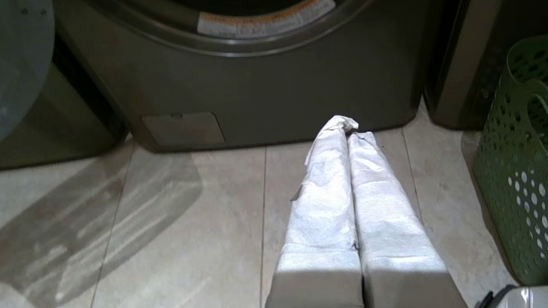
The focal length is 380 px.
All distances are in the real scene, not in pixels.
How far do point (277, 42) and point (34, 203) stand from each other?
0.673 m

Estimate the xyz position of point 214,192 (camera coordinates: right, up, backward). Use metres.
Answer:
(-0.131, -0.085, -0.871)

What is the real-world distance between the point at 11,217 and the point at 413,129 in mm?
936

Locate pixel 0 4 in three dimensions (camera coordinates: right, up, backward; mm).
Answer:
(-340, 186, -517)

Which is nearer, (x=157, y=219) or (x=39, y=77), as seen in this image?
(x=39, y=77)

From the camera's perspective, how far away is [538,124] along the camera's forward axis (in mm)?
535

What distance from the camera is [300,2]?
2.118 ft

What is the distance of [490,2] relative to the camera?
60.3 centimetres

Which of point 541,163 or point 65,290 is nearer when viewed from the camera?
point 541,163

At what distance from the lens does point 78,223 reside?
875 mm

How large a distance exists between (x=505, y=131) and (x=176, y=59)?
1.890 ft

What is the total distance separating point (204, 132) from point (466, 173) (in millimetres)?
584

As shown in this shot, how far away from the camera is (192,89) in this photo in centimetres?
75.8

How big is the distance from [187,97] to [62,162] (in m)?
0.412

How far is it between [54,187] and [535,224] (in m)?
0.984

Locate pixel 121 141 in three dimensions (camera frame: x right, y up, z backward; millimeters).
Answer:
(-371, 32, -978)

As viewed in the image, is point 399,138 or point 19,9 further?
point 399,138

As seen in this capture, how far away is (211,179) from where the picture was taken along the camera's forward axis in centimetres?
89.0

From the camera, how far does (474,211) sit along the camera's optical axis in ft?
2.489

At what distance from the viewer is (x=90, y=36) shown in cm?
65.9

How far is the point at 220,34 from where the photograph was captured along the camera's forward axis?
0.683 metres
